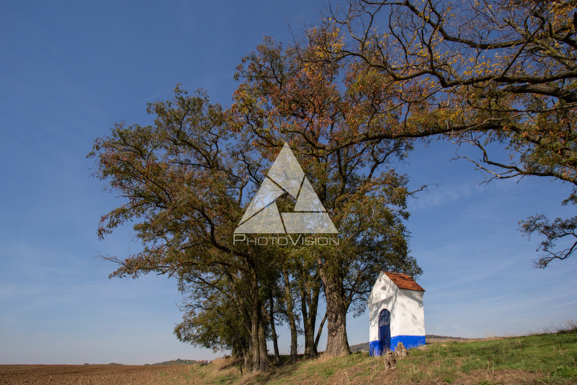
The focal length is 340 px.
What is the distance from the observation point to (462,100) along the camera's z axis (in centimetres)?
879

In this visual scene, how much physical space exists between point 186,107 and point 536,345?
1775cm

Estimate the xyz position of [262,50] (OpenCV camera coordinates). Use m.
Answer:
(-1.39, -7.59, 18.41)

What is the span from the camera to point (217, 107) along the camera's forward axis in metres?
18.8

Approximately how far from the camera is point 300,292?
21.8m

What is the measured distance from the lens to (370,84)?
9.92 m

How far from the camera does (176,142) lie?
758 inches

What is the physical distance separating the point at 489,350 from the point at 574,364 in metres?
3.76

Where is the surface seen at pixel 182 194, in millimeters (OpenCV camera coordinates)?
(-3542, 81, 11521)

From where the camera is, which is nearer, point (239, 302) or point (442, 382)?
point (442, 382)

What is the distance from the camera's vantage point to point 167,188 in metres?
12.3

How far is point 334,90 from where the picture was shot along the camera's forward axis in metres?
17.2

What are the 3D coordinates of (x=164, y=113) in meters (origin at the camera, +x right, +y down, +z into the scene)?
(-6.56, -4.19, 18.17)

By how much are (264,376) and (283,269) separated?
5.65 m

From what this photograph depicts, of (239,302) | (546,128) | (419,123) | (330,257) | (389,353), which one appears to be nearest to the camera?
(546,128)

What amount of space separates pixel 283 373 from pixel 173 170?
11.7 metres

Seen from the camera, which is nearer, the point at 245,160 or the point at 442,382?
the point at 442,382

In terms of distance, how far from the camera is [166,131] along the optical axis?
18.4 metres

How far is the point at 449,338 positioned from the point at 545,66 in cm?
2009

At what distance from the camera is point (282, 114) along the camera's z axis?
15741 millimetres

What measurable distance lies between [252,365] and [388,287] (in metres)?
10.9

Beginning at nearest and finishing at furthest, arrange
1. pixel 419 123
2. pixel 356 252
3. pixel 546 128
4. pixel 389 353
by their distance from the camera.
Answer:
pixel 546 128, pixel 419 123, pixel 389 353, pixel 356 252

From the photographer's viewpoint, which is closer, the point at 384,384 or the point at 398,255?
the point at 384,384
